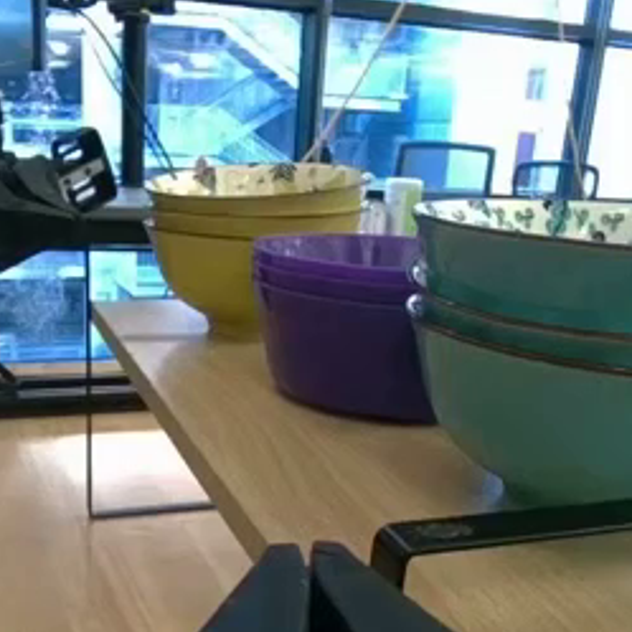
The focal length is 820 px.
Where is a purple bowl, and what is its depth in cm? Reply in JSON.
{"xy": [338, 343], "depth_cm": 31.8}
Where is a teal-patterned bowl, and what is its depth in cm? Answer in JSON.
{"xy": [582, 265], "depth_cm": 19.1}
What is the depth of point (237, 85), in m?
3.53
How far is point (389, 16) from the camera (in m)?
3.59
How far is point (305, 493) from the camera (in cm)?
25.6
